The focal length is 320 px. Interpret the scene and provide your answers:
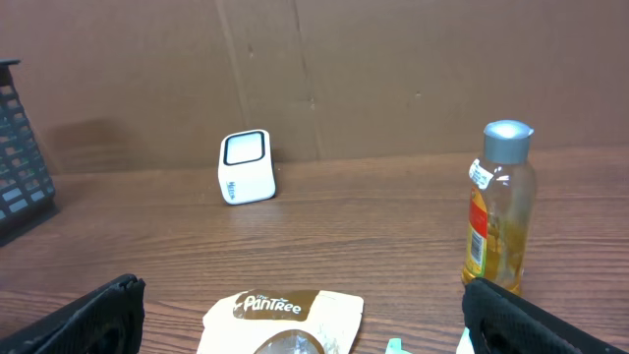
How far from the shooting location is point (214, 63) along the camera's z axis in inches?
24.36

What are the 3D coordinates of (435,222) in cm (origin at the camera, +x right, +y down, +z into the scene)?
(16.0, 6.0, 41.0)

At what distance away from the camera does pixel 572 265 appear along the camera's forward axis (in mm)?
316

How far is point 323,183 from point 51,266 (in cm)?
42.9

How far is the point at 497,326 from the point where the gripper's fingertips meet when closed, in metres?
0.049

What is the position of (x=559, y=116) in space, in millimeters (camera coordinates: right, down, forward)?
(410, -98, 521)

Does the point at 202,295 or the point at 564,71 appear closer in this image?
the point at 202,295

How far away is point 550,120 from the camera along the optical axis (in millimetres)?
527

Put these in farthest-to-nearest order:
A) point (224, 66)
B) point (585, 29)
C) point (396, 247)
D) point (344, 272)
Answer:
point (224, 66) > point (585, 29) > point (396, 247) > point (344, 272)

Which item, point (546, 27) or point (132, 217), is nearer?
point (546, 27)

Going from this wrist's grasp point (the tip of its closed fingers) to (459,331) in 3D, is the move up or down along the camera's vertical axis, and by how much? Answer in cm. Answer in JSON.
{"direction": "down", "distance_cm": 9.9}

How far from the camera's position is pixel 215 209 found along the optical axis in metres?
0.537

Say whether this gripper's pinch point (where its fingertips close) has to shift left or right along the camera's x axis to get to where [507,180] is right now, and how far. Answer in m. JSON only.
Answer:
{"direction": "right", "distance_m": 0.149}

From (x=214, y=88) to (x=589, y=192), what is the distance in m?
0.637

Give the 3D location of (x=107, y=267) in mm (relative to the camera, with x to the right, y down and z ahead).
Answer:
(-281, 127, 435)

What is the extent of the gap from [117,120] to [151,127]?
92 mm

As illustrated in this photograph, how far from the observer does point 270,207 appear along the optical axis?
1.676 ft

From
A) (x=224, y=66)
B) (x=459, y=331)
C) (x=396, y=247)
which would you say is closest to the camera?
(x=459, y=331)

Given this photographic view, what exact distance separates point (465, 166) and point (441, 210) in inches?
5.70

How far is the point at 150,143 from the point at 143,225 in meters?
0.288

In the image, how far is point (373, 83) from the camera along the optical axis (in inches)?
22.26

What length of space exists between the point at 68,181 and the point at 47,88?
0.227 m

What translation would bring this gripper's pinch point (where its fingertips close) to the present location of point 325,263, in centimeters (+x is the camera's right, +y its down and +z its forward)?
(1.7, 6.8, 28.1)

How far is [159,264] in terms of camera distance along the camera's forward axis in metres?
0.425

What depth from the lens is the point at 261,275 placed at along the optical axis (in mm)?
374

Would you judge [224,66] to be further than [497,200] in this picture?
Yes

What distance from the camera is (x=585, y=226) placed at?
0.361 m
